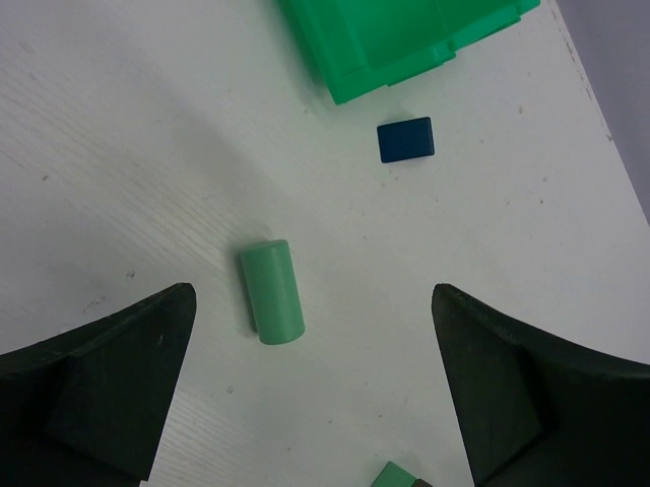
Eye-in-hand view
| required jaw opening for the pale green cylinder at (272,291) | 3 centimetres |
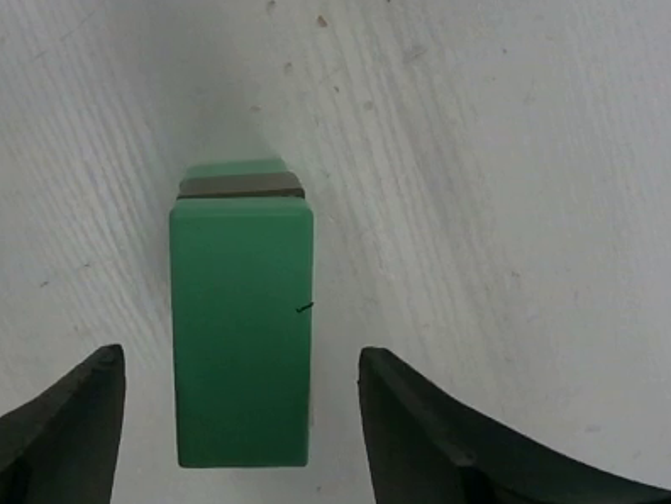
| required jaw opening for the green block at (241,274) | 3 centimetres |
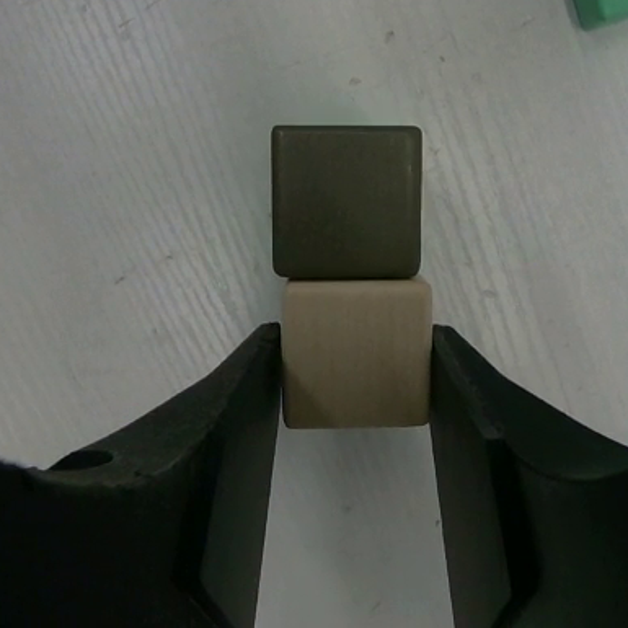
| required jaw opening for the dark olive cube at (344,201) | 3 centimetres |
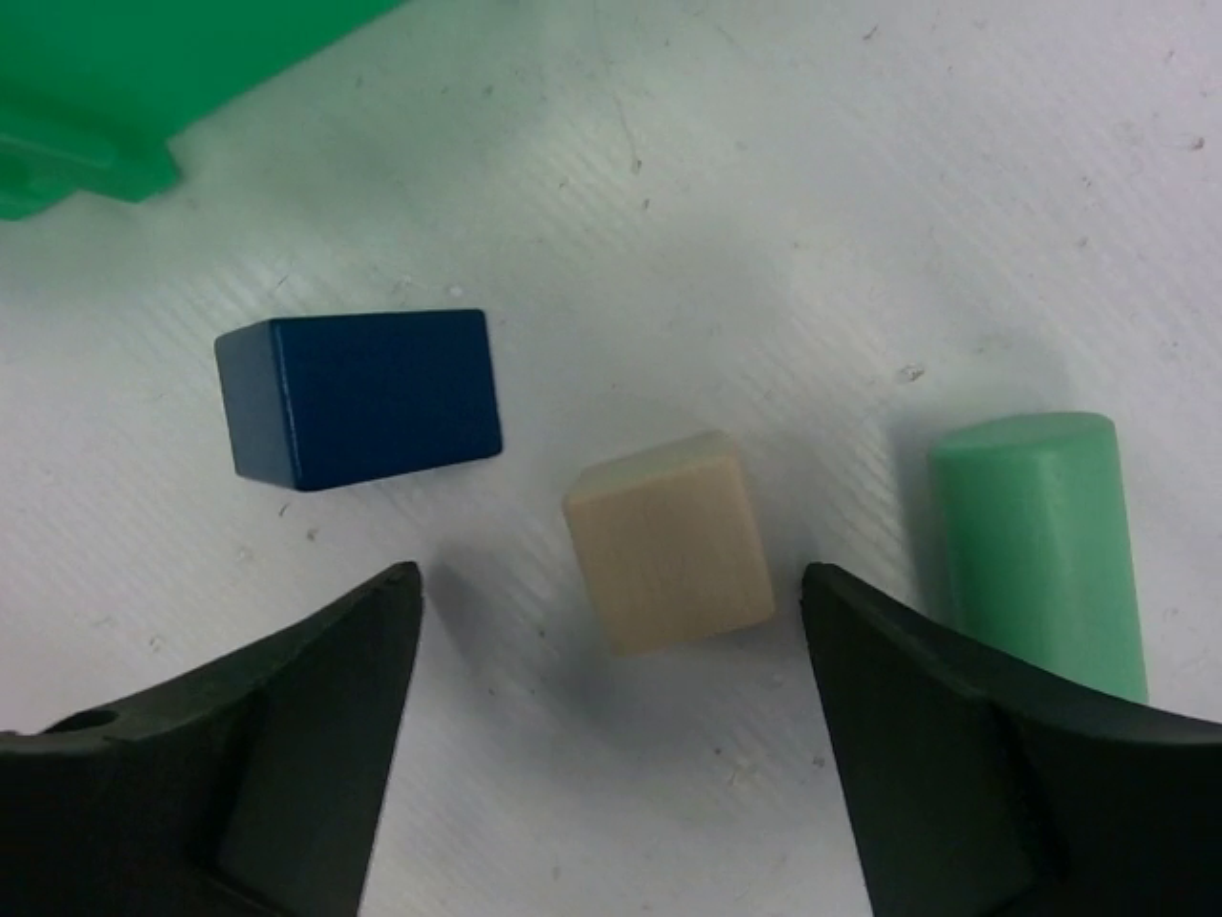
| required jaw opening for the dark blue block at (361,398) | 3 centimetres |
